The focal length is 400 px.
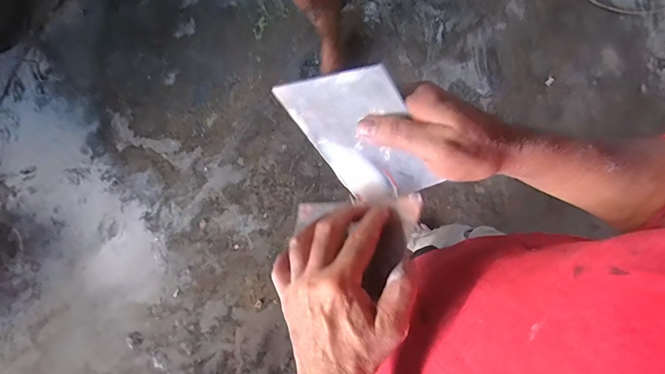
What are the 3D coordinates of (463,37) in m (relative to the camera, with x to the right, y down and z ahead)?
(0.589, -0.670, 1.766)

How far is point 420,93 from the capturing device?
11.43 inches

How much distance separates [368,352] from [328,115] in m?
0.190

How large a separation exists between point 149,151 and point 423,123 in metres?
1.614

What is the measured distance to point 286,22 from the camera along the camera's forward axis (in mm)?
1787

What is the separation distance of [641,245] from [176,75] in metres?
1.884

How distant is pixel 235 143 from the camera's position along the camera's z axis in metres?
1.659

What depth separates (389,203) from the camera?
370 millimetres

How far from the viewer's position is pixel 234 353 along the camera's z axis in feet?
4.685

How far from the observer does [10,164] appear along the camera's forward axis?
1.789m

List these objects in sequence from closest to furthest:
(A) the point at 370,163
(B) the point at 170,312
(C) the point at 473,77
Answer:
1. (A) the point at 370,163
2. (B) the point at 170,312
3. (C) the point at 473,77

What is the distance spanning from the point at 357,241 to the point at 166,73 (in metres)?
1.768

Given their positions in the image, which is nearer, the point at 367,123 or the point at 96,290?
the point at 367,123

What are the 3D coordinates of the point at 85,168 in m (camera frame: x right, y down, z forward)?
(-1.040, -0.076, 1.716)

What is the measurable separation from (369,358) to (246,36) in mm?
1773

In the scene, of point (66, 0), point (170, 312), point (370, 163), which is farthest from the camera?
point (66, 0)

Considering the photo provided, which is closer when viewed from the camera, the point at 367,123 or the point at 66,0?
the point at 367,123

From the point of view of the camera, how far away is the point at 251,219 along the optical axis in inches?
60.42

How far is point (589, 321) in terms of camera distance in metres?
0.224

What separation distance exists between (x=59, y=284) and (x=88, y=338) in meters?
0.244

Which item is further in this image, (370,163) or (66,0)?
(66,0)

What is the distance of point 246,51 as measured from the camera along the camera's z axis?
5.856 feet

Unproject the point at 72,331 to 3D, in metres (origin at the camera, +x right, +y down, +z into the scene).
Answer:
(-0.995, 0.553, 1.549)
